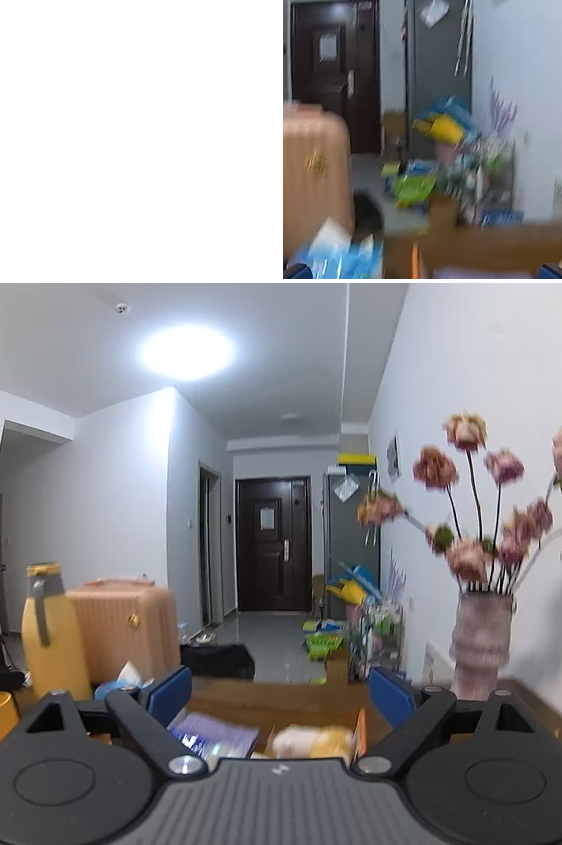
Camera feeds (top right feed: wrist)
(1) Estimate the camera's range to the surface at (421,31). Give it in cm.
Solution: 311.1 cm
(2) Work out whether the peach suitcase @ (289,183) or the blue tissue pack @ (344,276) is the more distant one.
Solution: the peach suitcase
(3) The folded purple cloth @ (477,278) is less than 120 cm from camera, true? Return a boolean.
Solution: true
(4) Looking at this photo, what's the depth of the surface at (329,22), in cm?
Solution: 463.6 cm
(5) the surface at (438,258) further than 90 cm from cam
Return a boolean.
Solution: false
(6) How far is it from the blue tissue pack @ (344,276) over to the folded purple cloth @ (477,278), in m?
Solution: 0.182 m
